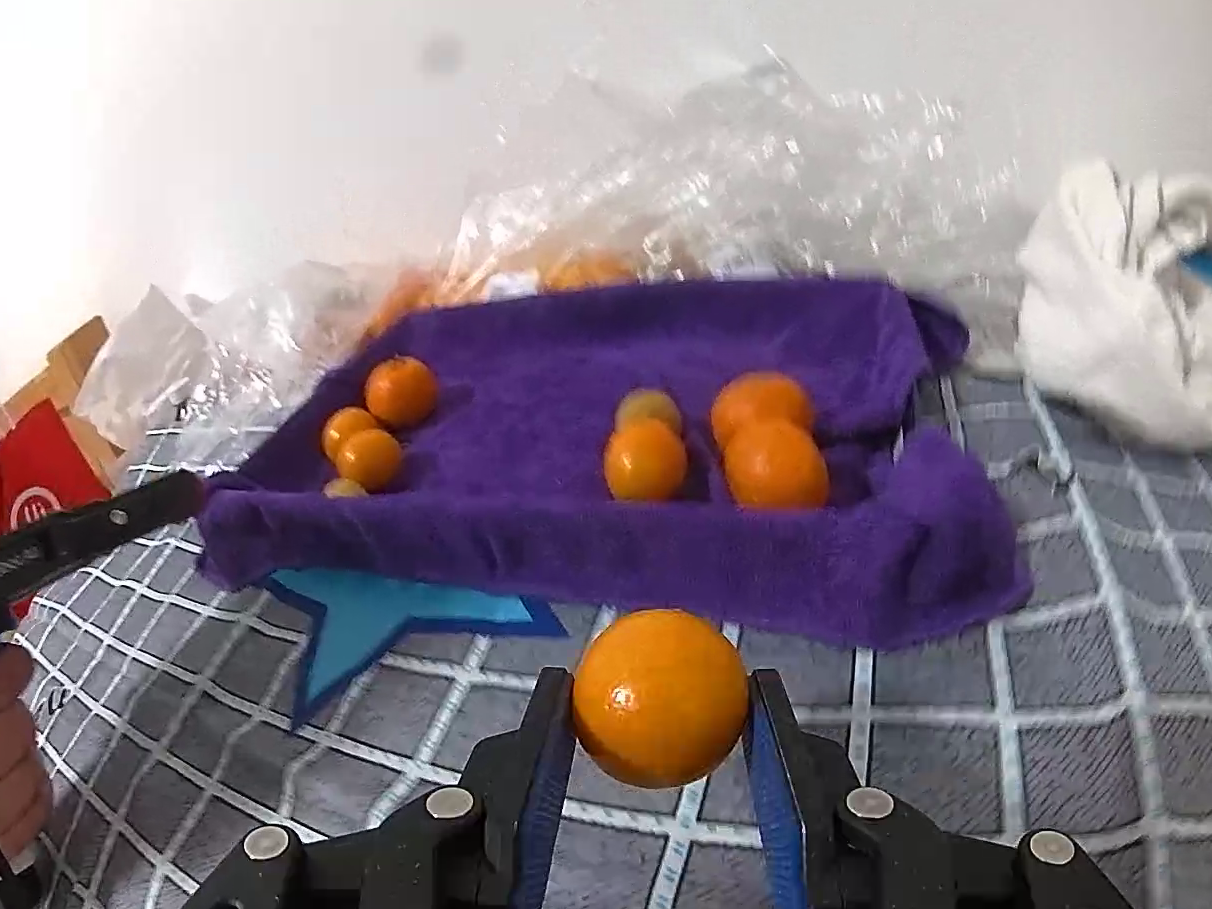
For the white cloth at pixel (1127, 334) to get to the orange at pixel (660, 686), it must be dragged across the image to the left.
the depth move for the white cloth at pixel (1127, 334) to reach the orange at pixel (660, 686), relative to the camera, is closer
Looking at the image, the orange at pixel (660, 686) is positioned relative to the white cloth at pixel (1127, 334) in this vertical direction: down.
